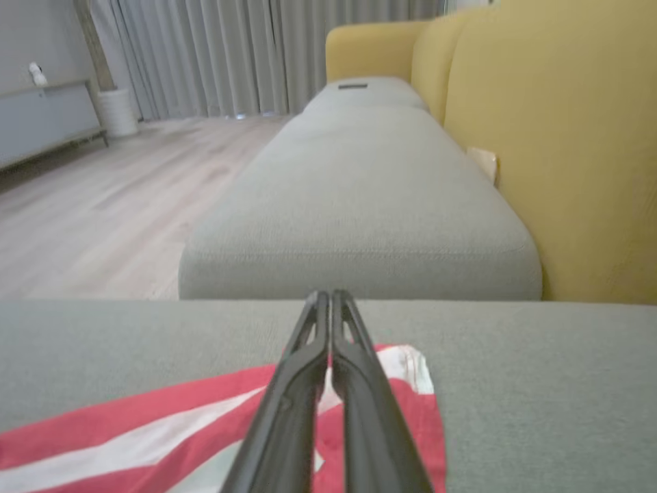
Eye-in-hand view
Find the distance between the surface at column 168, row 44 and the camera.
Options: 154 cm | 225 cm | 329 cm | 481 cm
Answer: 329 cm
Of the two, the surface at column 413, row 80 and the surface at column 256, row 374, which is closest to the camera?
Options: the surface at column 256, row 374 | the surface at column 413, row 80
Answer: the surface at column 256, row 374
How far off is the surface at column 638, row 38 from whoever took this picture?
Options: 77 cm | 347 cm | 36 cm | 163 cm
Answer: 36 cm
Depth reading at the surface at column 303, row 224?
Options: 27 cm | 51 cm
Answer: 51 cm
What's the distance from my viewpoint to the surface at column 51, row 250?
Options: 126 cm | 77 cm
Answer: 126 cm
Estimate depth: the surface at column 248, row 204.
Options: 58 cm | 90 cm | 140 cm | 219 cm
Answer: 58 cm
